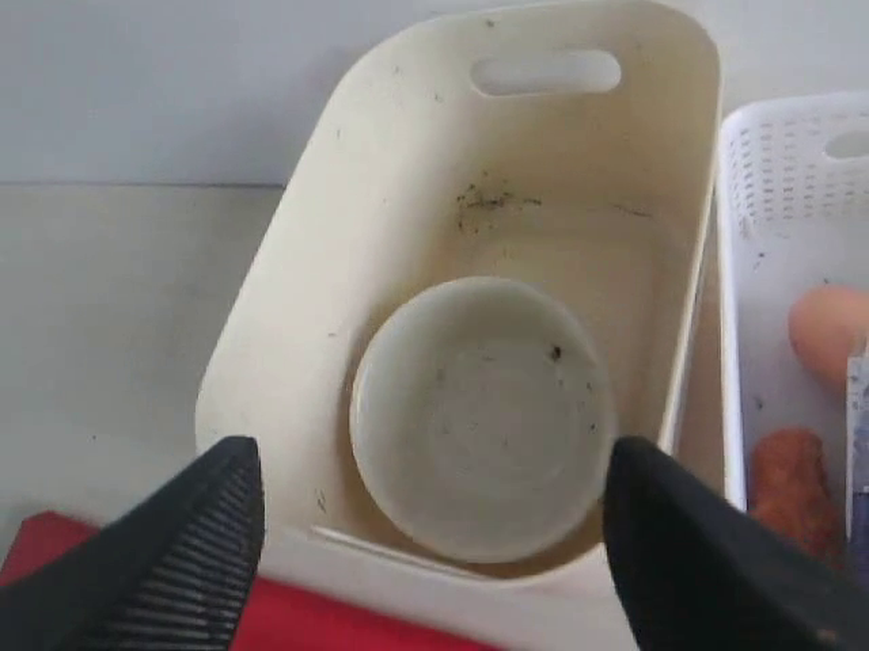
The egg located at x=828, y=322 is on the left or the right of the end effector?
Right.
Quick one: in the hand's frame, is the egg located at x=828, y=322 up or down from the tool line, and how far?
Down by 3.9cm.
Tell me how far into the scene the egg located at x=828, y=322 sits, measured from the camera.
29.5cm.
